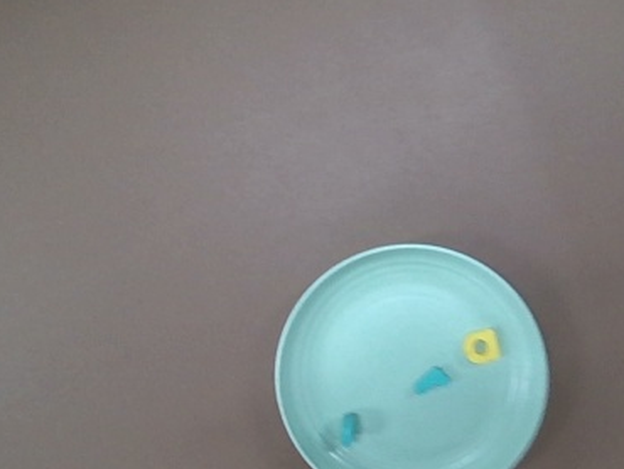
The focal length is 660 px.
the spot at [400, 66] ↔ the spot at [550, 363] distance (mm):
248
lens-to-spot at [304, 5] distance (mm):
498
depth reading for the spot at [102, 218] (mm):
521
